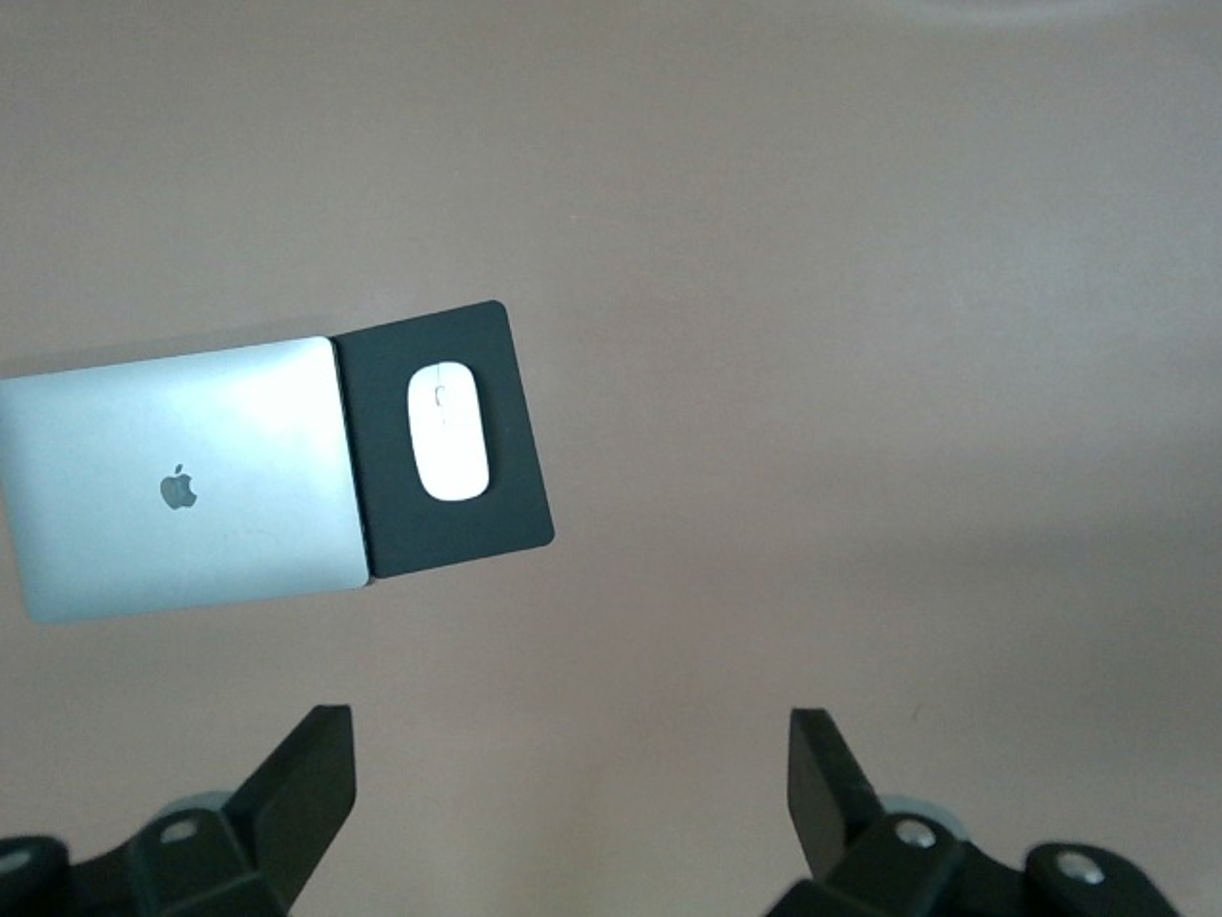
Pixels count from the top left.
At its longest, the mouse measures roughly 12cm.
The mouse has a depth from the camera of 61cm.
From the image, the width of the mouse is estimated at 6cm.
